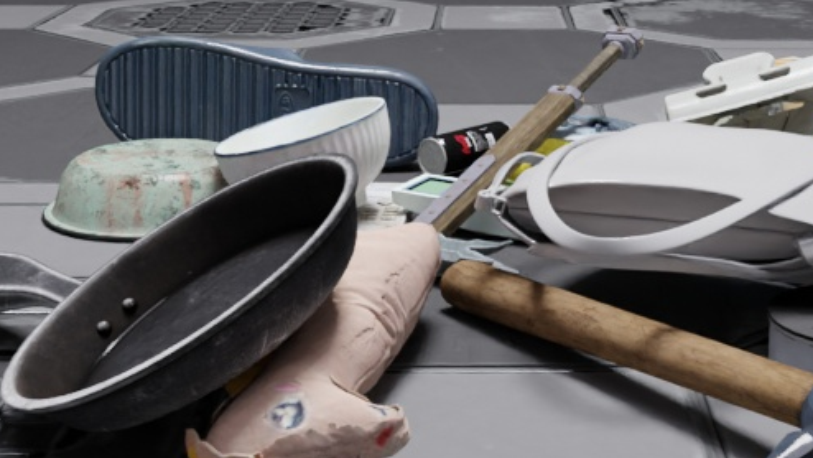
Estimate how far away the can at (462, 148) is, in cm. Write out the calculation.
Opposite edges: (416, 151), (508, 128)
Real size ≈ 7.3 cm
Apparent size = √((508 - 416)² + (151 - 128)²) = 95 px
Focal length ≈ 1510 px
Distance from the camera = focal length × real size / apparent size = 1510 × 7.3 / 95 = 116.0 cm
